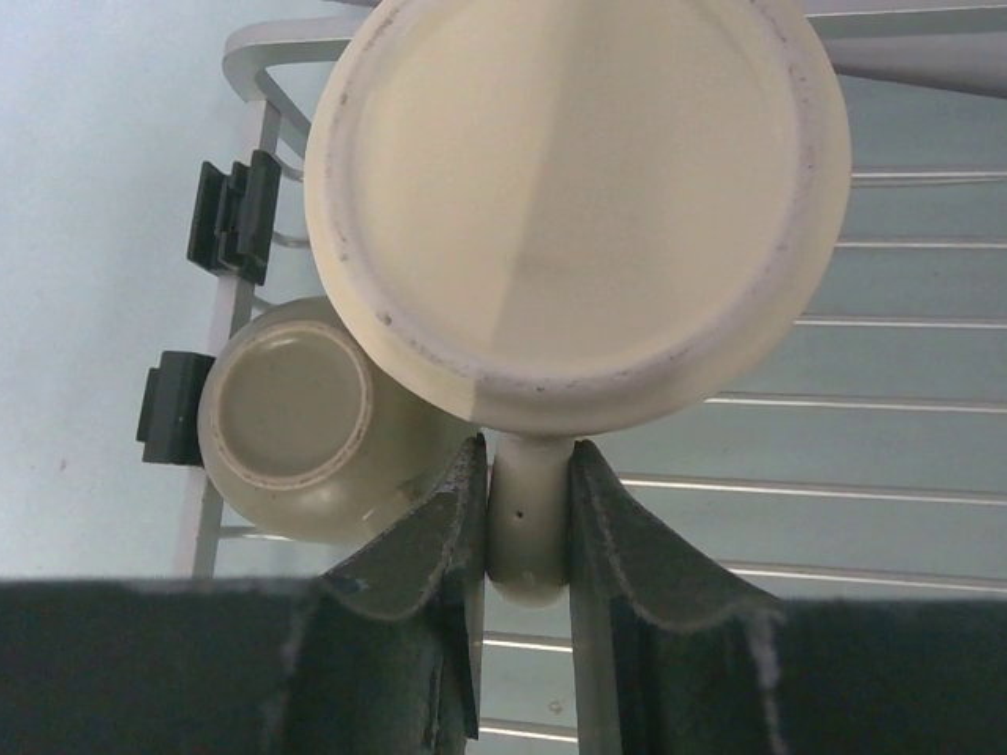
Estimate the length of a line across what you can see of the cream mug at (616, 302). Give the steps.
Actual span ≈ 8.4 cm
Endpoints: (334, 302), (806, 302)
Span in pixels = 806 − 334 = 472 px
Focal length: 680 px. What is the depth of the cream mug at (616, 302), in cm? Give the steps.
Depth = focal length × actual span / span in pixels = 680 × 8.4 / 472 = 12.1 cm
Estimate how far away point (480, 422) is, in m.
0.12
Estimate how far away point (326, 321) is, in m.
0.16
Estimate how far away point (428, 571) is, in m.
0.08
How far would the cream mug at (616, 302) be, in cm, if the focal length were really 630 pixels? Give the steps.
Depth = focal length × actual span / span in pixels = 630 × 8.4 / 472 = 11.2 cm
